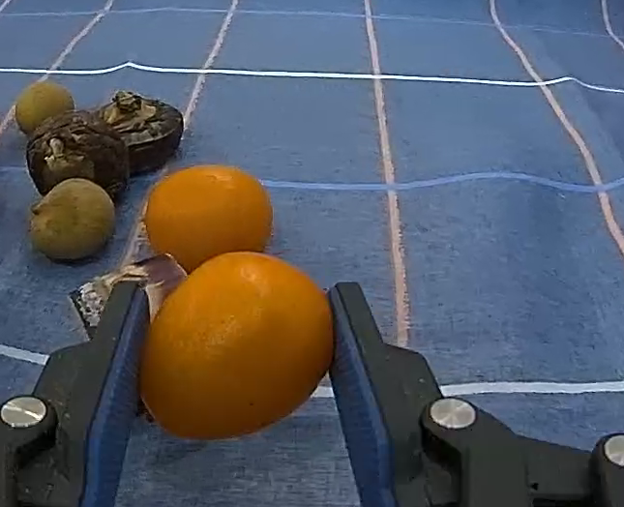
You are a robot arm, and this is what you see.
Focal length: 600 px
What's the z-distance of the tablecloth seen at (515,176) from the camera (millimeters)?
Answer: Estimated at 227 mm.
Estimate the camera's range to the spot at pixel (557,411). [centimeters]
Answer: That's 15 cm.
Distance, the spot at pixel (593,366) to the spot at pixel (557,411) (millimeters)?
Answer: Best guess: 22 mm.
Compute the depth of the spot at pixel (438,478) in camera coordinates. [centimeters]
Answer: The spot at pixel (438,478) sits about 7 cm away.
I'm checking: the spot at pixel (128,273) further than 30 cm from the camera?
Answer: No
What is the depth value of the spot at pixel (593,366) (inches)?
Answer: 6 in or so.
